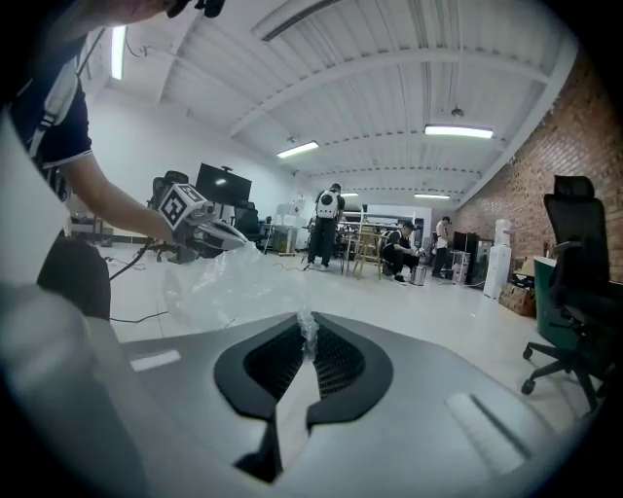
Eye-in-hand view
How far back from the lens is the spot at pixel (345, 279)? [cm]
203.8 cm.
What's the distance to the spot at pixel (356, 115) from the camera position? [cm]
213.2 cm.
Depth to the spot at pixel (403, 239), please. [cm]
246.2 cm.
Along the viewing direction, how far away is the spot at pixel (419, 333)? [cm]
73.4 cm.
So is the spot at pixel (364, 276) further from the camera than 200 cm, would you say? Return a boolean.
True
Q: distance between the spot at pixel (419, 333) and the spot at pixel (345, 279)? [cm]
132.2 cm.
